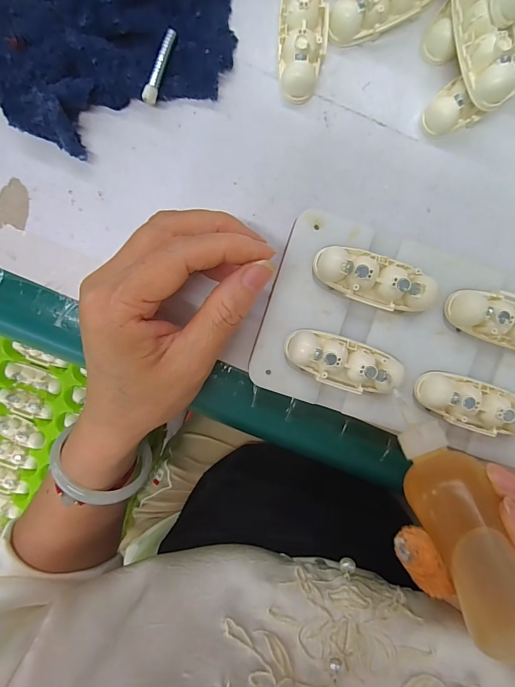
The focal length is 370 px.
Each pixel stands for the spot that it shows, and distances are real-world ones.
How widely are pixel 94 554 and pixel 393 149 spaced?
33.9cm

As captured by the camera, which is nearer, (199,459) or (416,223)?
(416,223)

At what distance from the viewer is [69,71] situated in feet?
0.630

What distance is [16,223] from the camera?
214 millimetres

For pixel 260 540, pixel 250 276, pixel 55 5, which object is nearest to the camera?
pixel 250 276

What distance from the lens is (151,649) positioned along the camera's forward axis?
18.9 centimetres

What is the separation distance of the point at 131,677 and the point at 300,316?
0.637 ft

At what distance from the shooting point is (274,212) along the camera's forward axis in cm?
21.2

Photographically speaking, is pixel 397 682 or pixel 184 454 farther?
pixel 184 454

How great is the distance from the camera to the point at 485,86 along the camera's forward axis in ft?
0.595

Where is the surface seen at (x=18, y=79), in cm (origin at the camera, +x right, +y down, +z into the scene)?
(-12.2, -13.4, 19.0)

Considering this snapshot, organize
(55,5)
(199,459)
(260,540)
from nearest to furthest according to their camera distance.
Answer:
(55,5) < (260,540) < (199,459)

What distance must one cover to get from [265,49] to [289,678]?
1.088 ft

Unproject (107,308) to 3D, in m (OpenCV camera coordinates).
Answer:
(-0.060, -0.014, 0.149)

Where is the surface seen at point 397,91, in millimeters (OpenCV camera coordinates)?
(78, -139, 206)

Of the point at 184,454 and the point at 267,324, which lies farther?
the point at 184,454

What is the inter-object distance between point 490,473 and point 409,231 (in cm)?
13.2

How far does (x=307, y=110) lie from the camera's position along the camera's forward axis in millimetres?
207

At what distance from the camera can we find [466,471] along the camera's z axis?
16.0 centimetres

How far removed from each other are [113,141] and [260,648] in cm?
28.7

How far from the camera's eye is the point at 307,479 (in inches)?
12.72

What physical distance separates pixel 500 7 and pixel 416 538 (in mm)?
238

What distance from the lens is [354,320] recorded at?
20.3cm
